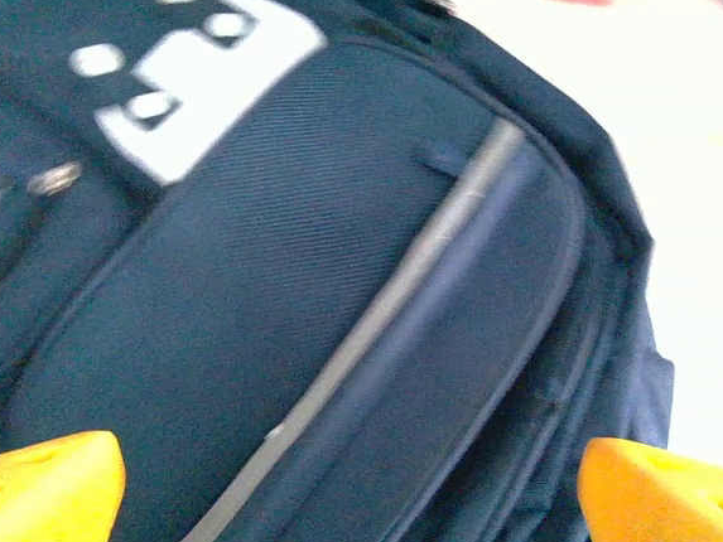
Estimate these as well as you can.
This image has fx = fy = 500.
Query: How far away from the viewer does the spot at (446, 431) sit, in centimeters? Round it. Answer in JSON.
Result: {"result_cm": 17}
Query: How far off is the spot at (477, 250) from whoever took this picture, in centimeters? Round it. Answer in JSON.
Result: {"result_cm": 20}
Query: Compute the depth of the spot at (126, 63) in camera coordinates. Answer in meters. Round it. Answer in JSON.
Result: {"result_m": 0.25}
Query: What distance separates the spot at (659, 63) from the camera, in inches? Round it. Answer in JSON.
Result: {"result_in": 13}
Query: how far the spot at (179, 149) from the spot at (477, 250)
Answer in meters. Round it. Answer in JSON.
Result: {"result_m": 0.14}
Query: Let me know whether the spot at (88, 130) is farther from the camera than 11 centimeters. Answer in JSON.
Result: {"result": true}
